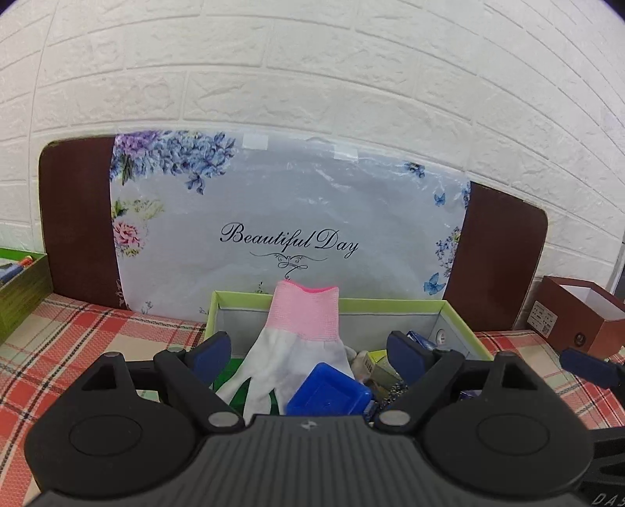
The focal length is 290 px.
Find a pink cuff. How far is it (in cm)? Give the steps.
Position in the image: (307, 312)
Opposite edges: (271, 306), (338, 315)
Span in the image = sqrt((338 - 271)^2 + (315 - 306)^2) = 68 px
Actual span: about 6.5 cm
Depth = focal length * actual span / span in the image = 290 * 6.5 / 68 = 27.7 cm
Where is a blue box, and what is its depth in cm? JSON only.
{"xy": [326, 393], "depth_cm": 20.7}
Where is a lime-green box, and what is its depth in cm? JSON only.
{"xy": [239, 314], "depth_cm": 29.2}
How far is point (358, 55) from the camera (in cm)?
28.7
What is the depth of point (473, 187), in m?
0.345
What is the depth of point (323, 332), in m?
0.262
